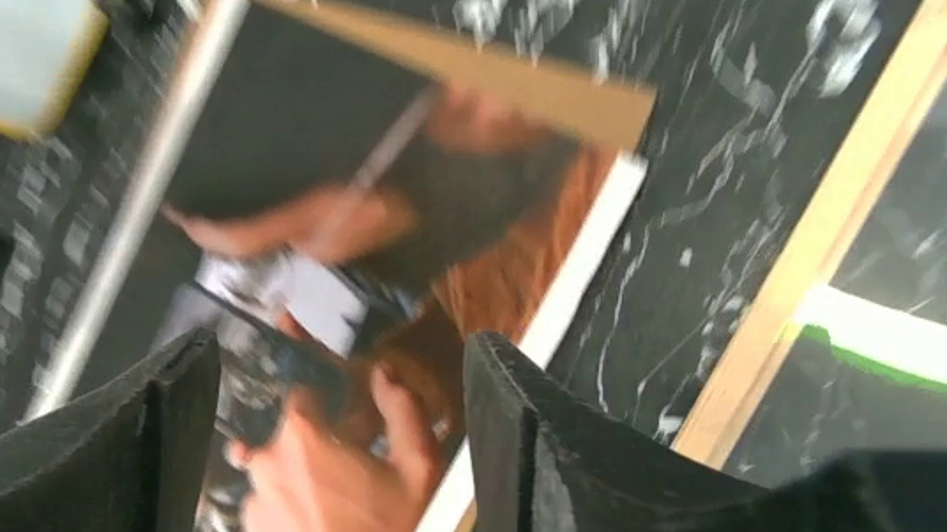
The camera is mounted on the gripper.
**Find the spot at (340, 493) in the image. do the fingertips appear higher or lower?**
Higher

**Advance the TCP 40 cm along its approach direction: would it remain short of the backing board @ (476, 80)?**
No

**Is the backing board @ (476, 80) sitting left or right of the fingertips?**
Right

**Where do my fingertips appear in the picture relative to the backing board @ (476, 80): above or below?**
Below

